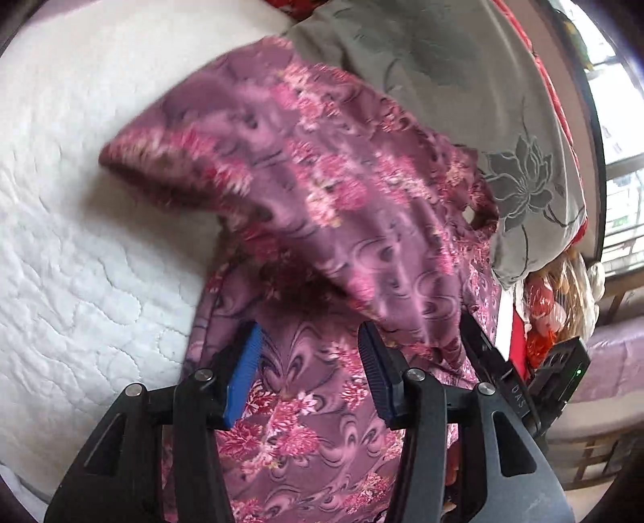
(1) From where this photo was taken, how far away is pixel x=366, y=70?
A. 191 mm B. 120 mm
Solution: A. 191 mm
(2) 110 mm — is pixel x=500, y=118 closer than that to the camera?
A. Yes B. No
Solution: B. No
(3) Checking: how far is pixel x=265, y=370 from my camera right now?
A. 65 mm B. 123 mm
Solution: B. 123 mm
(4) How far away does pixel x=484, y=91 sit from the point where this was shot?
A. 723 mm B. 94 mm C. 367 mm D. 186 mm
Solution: D. 186 mm
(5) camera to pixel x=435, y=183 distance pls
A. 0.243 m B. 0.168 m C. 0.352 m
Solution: A. 0.243 m
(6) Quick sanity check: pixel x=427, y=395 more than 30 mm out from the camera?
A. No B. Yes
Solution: B. Yes
